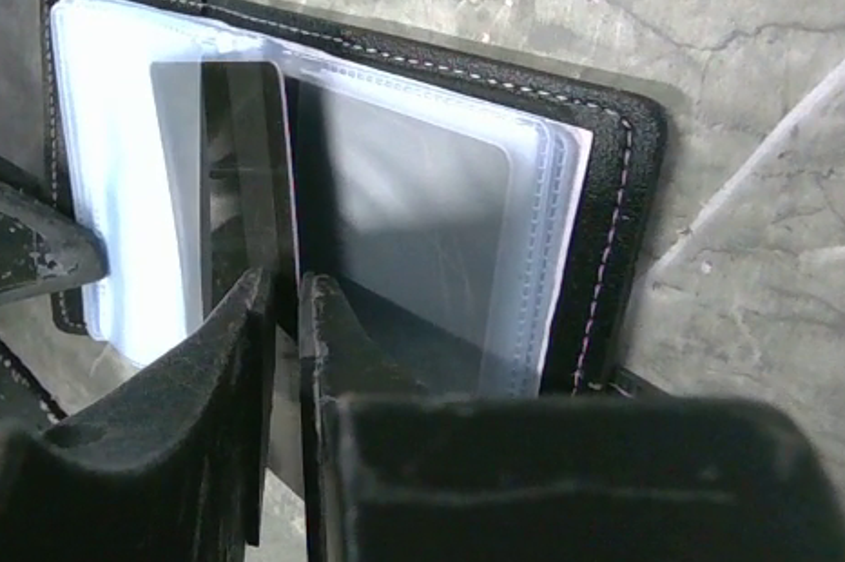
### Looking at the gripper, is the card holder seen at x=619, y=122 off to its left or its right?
Right

